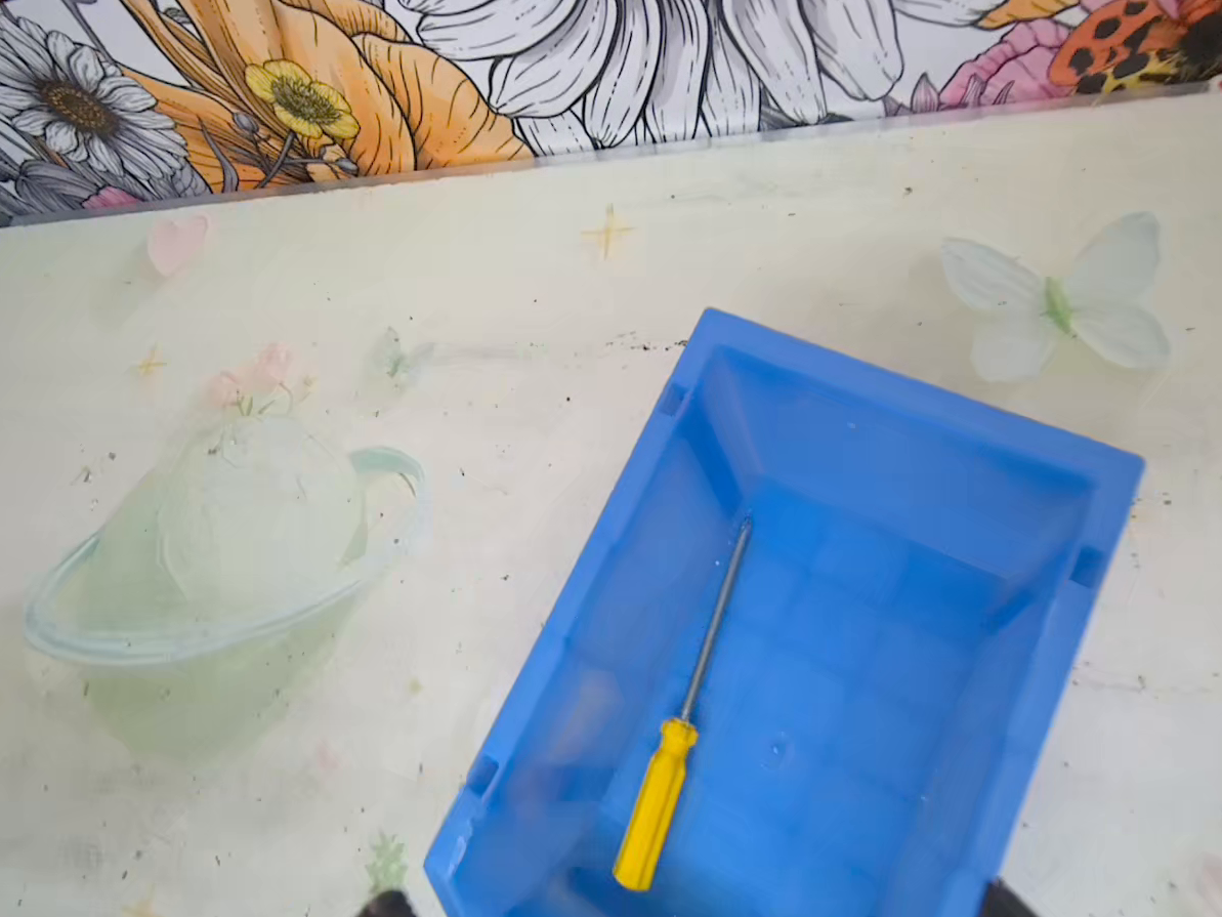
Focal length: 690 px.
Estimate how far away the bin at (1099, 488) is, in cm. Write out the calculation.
Actual size ≈ 15.5 cm
Opposite edges: (534, 646), (1016, 819)
Apparent size = √((1016 - 534)² + (819 - 646)²) = 512 px
Distance from the camera = focal length × actual size / apparent size = 690 × 15.5 / 512 = 20.9 cm
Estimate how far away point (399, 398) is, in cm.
41.3
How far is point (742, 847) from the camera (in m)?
0.300
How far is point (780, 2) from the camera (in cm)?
36.1
